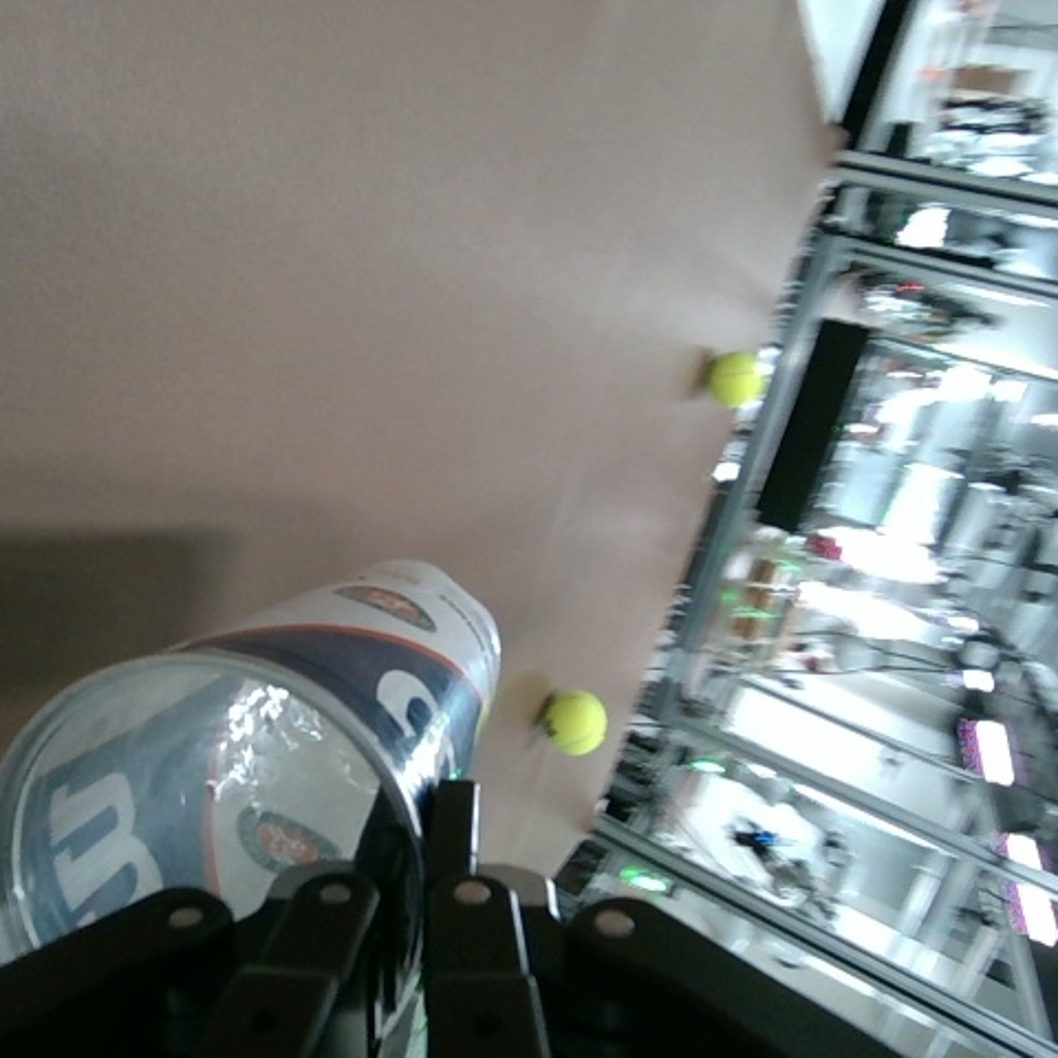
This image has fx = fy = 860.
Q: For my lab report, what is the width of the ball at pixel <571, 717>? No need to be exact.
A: 7 centimeters.
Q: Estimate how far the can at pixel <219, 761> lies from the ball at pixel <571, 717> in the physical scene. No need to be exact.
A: 73 centimeters.
